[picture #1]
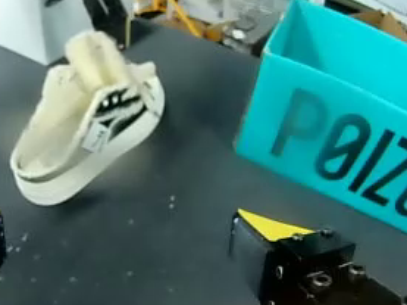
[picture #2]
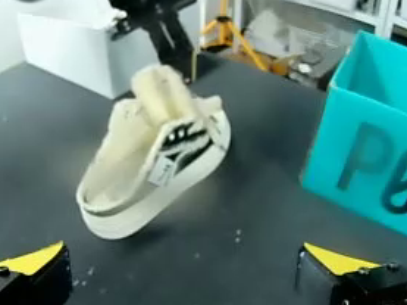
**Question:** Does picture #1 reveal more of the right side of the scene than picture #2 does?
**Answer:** Yes

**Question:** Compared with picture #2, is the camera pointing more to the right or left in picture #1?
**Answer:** Right

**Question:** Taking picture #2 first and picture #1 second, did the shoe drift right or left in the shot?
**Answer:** Left

